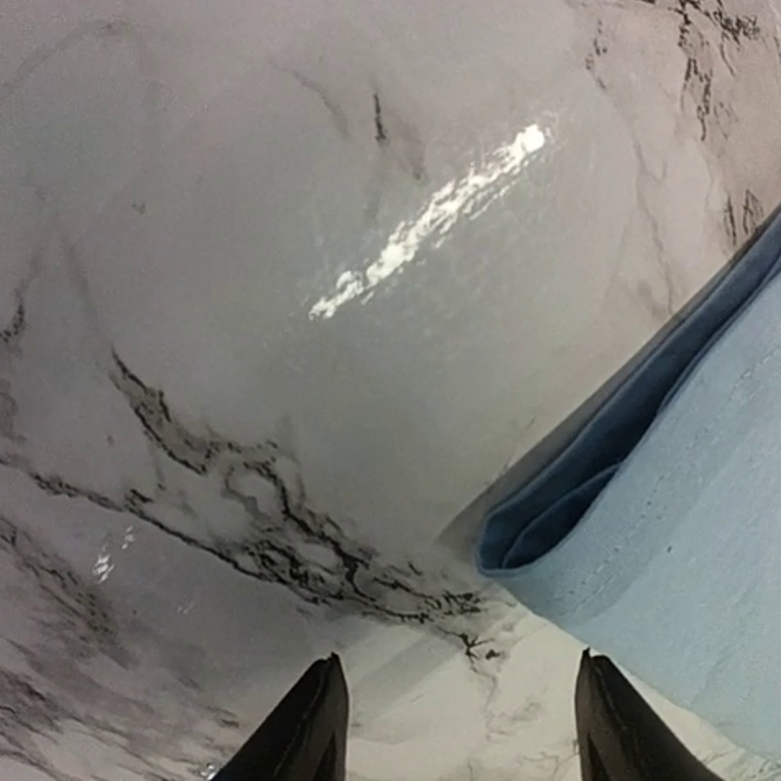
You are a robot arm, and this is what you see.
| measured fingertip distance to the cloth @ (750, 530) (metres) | 0.093 |
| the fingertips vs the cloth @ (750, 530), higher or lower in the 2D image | lower |
